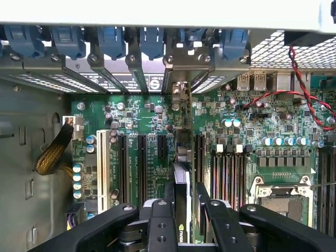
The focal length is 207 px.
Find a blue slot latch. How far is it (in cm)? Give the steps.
Pixel: (152, 42)
Edge pixels: (140, 43), (163, 43)
Span in pixels = 163 − 140 = 23 px
Actual span ≈ 1.2 cm
Depth = focal length × actual span ÷ span in pixels = 207 × 1.2 ÷ 23 = 10.8 cm
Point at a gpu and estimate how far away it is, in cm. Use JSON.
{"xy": [181, 184], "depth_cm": 13.6}
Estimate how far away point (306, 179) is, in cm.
23.3
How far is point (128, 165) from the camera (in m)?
0.220
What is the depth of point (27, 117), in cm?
15.6
